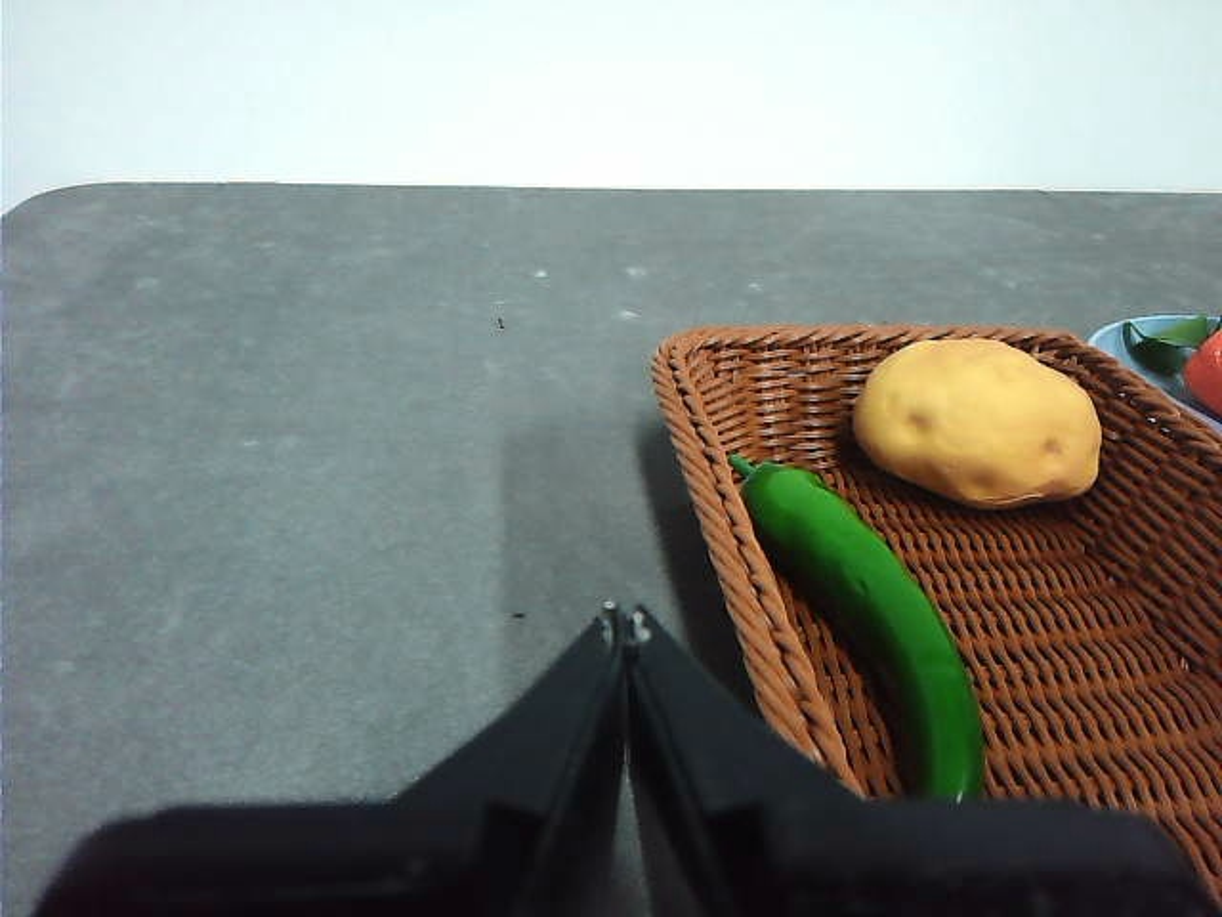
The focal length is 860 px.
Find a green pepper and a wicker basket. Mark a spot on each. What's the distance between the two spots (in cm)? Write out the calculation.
Green pepper: at (812, 533), depth ≈ 28.7 cm
Wicker basket: at (1079, 606), depth ≈ 30.7 cm
Offset across the image ≈ 10.2 cm
Depth offset = 30.7 - 28.7 = 2.0 cm
Straight-line distance = sqrt(offset across the image^2 + depth offset^2) = sqrt(10.2^2 + 2.0^2) = 10.4 cm
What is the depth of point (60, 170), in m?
0.665
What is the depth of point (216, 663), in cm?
27.8
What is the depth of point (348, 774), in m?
0.247
